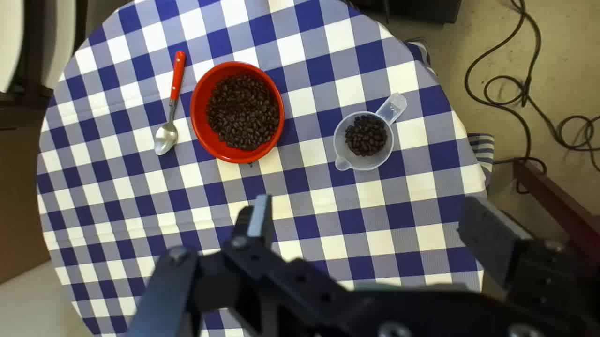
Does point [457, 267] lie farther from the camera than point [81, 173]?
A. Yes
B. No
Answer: B
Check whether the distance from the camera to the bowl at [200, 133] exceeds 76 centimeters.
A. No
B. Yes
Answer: A
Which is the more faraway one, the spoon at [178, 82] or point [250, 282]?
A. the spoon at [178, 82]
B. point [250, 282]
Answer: A
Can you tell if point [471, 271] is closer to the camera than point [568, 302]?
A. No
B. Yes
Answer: A
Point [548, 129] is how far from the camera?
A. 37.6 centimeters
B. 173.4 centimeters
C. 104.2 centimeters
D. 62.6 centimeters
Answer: C
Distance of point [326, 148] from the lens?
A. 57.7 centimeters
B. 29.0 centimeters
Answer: A
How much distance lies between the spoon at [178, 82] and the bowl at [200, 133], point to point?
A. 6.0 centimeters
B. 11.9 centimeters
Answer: B
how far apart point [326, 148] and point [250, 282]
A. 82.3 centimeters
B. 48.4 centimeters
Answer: B
